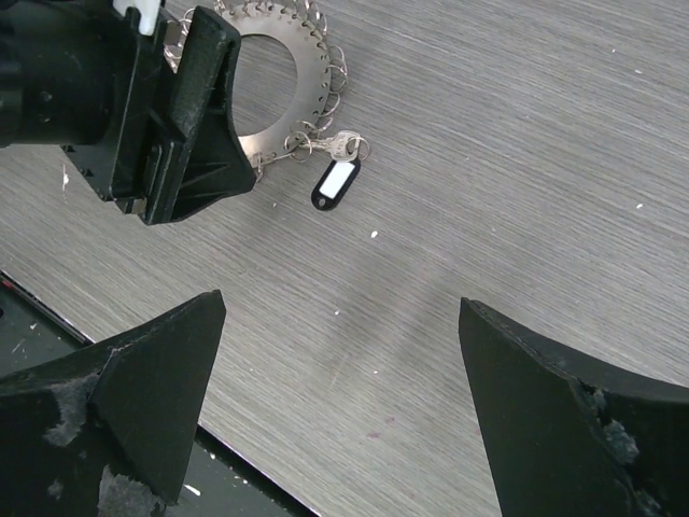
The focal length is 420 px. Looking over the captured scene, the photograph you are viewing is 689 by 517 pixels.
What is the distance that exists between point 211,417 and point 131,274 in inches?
5.19

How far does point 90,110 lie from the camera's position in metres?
0.17

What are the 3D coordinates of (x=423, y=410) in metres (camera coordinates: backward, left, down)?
(-0.283, -0.052, 0.103)

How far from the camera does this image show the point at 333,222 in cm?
31.0

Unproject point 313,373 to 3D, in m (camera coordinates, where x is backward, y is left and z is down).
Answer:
(-0.301, 0.023, 0.082)

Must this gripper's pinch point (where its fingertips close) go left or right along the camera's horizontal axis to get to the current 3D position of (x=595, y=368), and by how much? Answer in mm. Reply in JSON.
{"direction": "right", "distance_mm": 54}

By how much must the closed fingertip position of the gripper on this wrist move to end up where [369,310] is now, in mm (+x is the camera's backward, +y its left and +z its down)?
(-148, -19, 19)

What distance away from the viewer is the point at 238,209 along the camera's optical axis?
0.33 meters

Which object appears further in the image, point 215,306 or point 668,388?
point 215,306

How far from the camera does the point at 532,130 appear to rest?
287mm

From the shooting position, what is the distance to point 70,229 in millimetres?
358

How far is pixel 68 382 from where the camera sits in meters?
0.07

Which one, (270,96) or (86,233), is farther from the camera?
(86,233)

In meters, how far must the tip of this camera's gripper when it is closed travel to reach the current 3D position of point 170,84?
0.13

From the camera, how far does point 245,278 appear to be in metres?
0.32

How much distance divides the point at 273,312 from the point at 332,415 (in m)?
0.08

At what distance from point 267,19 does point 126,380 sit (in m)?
0.33

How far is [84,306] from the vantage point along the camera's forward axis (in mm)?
347

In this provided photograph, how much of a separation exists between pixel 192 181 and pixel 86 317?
20.5 centimetres

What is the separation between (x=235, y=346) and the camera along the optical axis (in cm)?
31.5

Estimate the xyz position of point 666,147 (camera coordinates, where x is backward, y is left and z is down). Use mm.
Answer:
(-269, -207, -72)

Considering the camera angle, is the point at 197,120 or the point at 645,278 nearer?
the point at 197,120

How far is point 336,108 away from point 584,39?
0.18m

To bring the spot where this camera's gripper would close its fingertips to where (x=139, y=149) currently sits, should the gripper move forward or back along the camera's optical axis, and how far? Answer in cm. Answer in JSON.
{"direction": "forward", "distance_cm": 3.6}

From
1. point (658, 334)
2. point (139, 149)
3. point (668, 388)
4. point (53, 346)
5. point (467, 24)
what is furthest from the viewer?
point (53, 346)

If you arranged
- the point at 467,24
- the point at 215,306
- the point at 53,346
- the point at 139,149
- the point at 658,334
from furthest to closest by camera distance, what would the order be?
the point at 53,346 > the point at 467,24 > the point at 658,334 > the point at 139,149 > the point at 215,306

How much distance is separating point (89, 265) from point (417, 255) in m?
0.27
